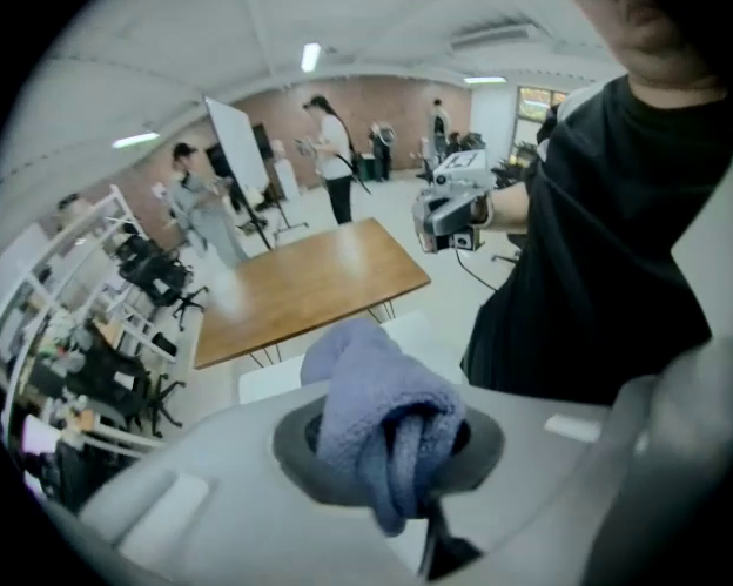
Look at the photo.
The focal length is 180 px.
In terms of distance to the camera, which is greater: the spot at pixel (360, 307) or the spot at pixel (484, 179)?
the spot at pixel (360, 307)
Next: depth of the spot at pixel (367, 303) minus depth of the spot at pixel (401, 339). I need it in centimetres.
11.8 cm
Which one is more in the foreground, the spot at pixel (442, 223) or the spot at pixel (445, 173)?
the spot at pixel (442, 223)
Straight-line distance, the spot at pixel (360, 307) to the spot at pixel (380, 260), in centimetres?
24.8 cm
